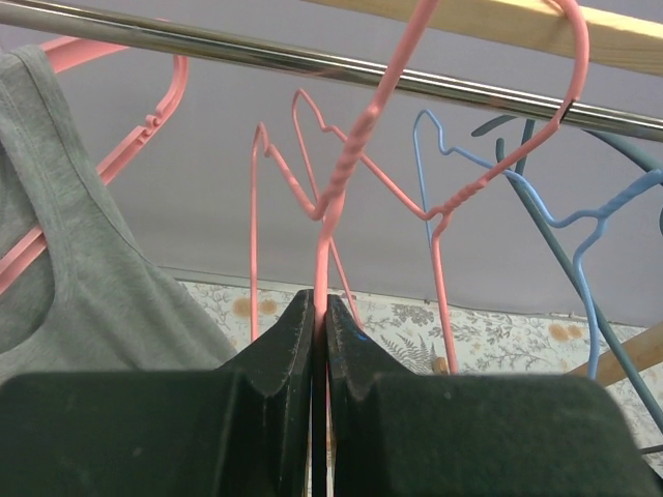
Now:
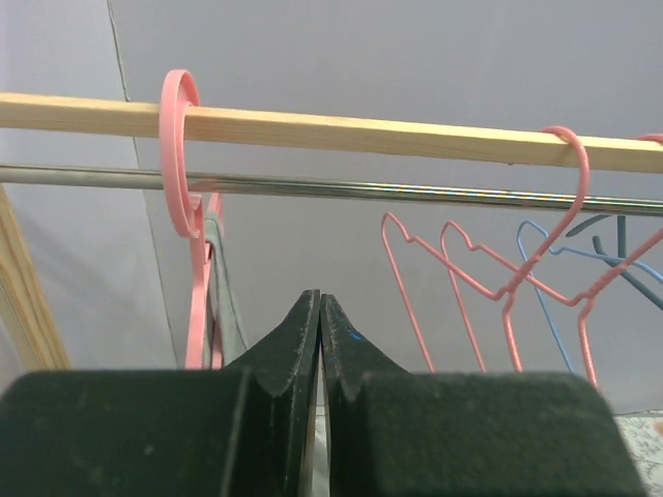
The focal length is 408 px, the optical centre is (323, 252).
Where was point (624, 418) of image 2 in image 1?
[524, 318]
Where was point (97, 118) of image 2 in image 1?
out of view
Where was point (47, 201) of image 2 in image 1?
out of view
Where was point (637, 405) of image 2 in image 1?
[541, 307]
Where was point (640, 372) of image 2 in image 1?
[551, 279]
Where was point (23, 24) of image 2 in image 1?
out of view
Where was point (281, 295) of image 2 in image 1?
[180, 158]
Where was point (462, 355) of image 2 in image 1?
[379, 243]
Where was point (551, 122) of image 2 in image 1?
out of view
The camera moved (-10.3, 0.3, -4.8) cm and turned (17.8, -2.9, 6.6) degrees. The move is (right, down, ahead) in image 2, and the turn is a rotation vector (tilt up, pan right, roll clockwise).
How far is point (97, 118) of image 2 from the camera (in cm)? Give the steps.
Same point in image 1: out of view, so can't triangulate
Depth by eye ≈ 17.5 cm
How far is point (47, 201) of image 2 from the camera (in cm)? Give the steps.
Same point in image 1: out of view, so can't triangulate
Depth by eye ≈ 31.3 cm
